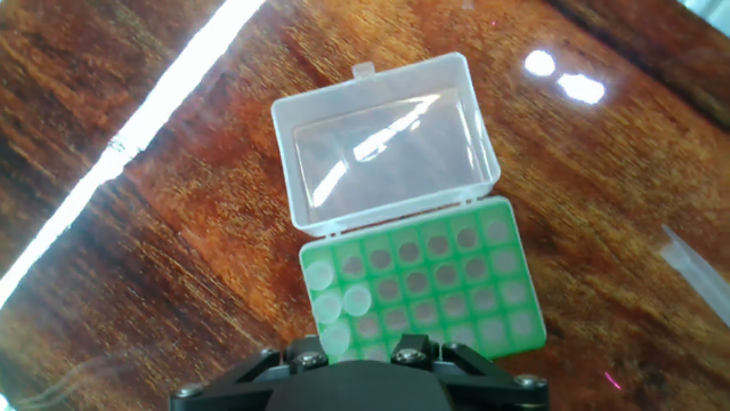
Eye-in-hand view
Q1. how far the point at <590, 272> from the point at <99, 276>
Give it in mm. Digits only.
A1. 406

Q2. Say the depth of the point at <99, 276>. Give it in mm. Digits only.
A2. 437

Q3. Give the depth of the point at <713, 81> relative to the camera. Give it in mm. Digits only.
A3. 417

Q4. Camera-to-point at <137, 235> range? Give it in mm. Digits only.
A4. 437

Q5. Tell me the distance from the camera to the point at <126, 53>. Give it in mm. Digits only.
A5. 442

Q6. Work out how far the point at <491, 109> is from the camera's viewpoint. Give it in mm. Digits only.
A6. 426

